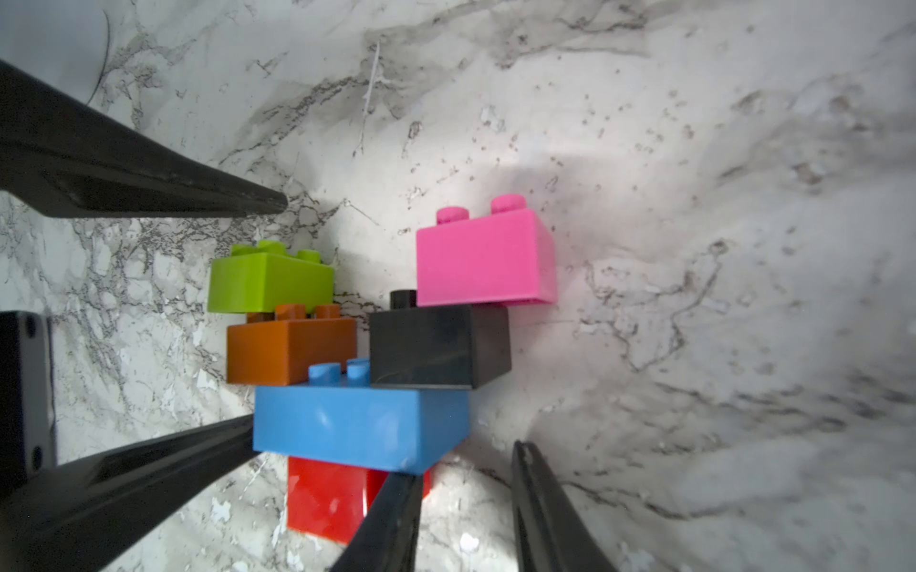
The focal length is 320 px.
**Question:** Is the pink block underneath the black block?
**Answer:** No, it's on top of it.

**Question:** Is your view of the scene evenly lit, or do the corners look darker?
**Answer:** The corners look darker than the middle of the view.

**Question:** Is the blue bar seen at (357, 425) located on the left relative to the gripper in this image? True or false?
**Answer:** True.

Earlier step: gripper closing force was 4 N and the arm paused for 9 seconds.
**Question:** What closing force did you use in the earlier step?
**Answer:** 4 N

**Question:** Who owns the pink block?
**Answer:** I can't tell from the photo who owns it.

